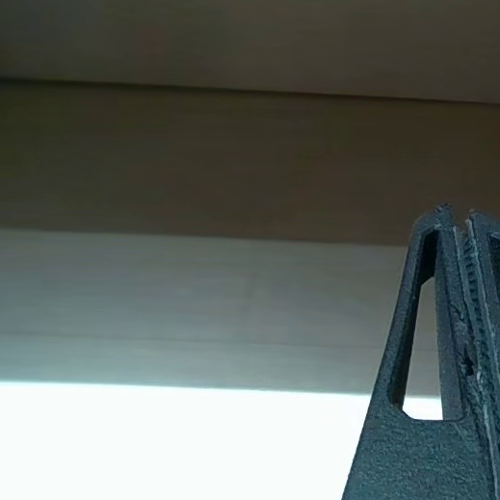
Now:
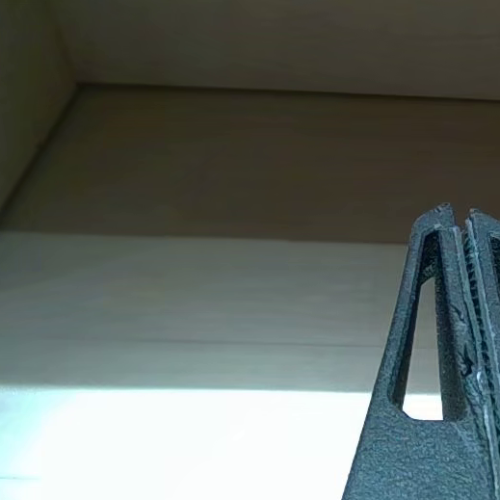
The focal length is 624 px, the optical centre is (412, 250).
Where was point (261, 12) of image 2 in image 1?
[155, 7]
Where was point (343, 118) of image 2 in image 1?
[242, 114]
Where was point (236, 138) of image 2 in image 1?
[132, 133]
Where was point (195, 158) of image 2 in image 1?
[87, 152]
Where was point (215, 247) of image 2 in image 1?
[91, 240]
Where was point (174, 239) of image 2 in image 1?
[52, 232]
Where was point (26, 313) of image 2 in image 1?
out of view
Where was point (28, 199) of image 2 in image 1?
out of view
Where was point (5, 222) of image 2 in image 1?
out of view
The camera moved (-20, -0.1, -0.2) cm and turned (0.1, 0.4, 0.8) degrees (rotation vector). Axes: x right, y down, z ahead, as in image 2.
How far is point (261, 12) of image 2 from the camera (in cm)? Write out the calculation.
In image 1: (155, 7)
Lens distortion: small
With the camera's turn undone = (155, 7) rotated by (-0.1, -0.4, -0.8) degrees = (147, 11)
Parallax in x = 147 − 261 = -114 px
Pixels from centre = 147 − 412 = -265 px
Depth = (focal length × move right − pixels from centre × move ahead) / parallax = (624 × (-20) − (-265) × (-0.2)) / (-114) = (-12480 − 53) / (-114) = -12533 / (-114) = 109.9 cm
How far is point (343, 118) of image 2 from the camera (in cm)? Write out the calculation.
In image 1: (242, 114)
Lens distortion: small
With the camera's turn undone = (242, 114) rotated by (-0.1, -0.4, -0.8) degrees = (235, 117)
Parallax in x = 235 − 343 = -108 px
Pixels from centre = 235 − 412 = -177 px
Depth = (focal length × move right − pixels from centre × move ahead) / parallax = (624 × (-20) − (-177) × (-0.2)) / (-108) = (-12480 − 35.4) / (-108) = -12515.4 / (-108) = 115.9 cm
